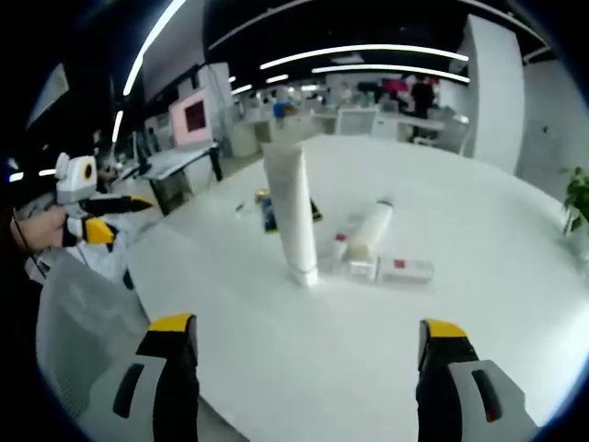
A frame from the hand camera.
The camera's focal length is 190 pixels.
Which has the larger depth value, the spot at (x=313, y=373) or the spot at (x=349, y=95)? The spot at (x=349, y=95).
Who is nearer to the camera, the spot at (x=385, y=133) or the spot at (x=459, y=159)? The spot at (x=459, y=159).
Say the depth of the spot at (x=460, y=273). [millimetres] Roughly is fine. 233mm.
